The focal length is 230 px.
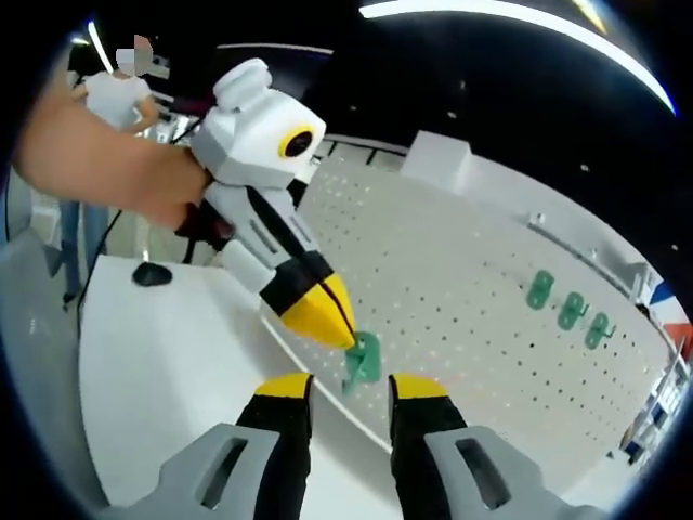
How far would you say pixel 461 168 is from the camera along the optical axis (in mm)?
2344

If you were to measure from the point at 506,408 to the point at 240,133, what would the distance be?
14.40 inches

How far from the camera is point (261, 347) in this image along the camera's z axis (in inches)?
15.27

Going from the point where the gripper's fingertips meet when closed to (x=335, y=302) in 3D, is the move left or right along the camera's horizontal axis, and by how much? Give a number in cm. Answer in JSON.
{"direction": "left", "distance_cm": 2.1}

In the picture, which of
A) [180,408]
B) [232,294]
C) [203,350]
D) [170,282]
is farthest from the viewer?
[232,294]

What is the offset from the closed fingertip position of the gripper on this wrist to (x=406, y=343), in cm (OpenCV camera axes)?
(6.3, 4.6, 15.7)

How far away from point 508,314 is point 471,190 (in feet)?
8.928

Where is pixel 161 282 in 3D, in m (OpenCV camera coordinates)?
(-0.399, 0.032, 0.367)

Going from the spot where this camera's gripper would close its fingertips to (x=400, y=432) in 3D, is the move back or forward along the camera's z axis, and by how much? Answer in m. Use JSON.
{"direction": "back", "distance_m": 0.066}

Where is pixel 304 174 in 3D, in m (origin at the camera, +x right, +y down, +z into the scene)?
(-0.989, -2.026, 4.693)

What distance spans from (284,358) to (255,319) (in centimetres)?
12.1

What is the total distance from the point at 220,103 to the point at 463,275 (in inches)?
11.26

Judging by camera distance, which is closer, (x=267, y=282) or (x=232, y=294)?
(x=267, y=282)

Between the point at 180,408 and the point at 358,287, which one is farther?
the point at 358,287

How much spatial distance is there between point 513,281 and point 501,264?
0.024 meters

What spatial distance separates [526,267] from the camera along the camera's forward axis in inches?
8.13

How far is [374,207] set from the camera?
0.334 m

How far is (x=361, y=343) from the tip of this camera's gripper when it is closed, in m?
0.017

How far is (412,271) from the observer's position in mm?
292

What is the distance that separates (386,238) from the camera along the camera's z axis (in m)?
0.318

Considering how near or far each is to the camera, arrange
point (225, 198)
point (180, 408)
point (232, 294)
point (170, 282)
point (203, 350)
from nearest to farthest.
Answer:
point (225, 198) → point (180, 408) → point (203, 350) → point (170, 282) → point (232, 294)

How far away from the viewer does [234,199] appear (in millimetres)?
117

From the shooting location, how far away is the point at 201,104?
1.727 feet

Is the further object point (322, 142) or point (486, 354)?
point (322, 142)

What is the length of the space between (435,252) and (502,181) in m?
2.759

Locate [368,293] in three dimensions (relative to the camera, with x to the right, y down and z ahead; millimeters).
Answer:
(27, 37, 326)

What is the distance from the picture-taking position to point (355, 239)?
349mm
